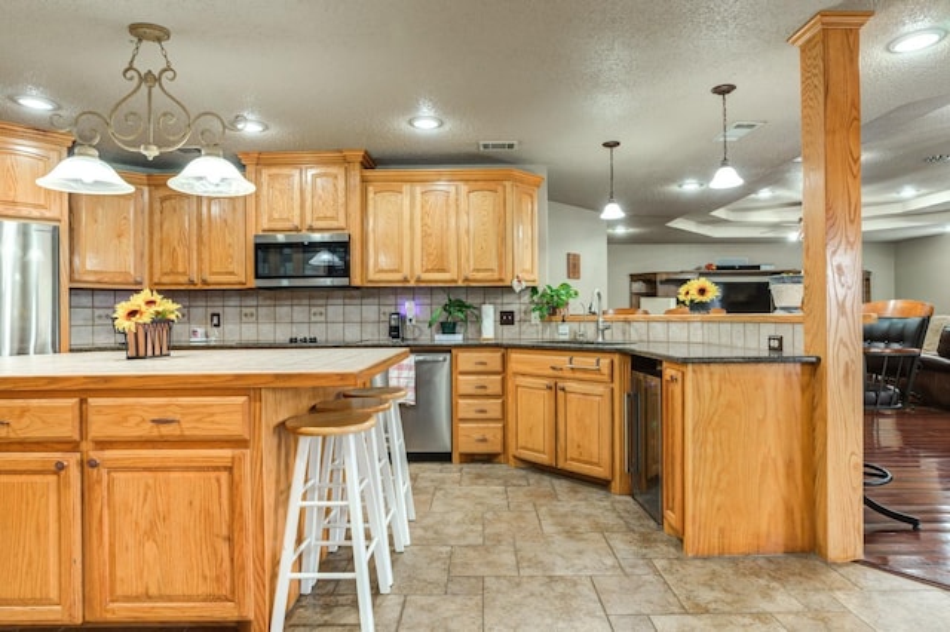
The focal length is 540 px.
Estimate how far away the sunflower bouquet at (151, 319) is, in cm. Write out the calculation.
Opposite edges: (111, 317), (181, 317)
Physical span ≈ 29.2 cm
Apparent span = 181 - 111 = 70 px
Depth = focal length * physical span / apparent span = 540 * 29.2 / 70 = 225.3 cm
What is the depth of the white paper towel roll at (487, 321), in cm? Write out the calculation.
Opposite edges: (487, 303), (487, 339)
Physical span ≈ 29.3 cm
Apparent span = 339 - 303 = 36 px
Depth = focal length * physical span / apparent span = 540 * 29.3 / 36 = 439.5 cm
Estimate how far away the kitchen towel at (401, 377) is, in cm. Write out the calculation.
Opposite edges: (409, 354), (410, 405)
Physical span ≈ 36.7 cm
Apparent span = sqrt((410 - 409)^2 + (405 - 354)^2) = 51 px
Depth = focal length * physical span / apparent span = 540 * 36.7 / 51 = 388.6 cm
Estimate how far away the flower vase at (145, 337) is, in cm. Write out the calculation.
Opposite edges: (124, 339), (170, 339)
Physical span ≈ 19.4 cm
Apparent span = 170 - 124 = 46 px
Depth = focal length * physical span / apparent span = 540 * 19.4 / 46 = 227.7 cm
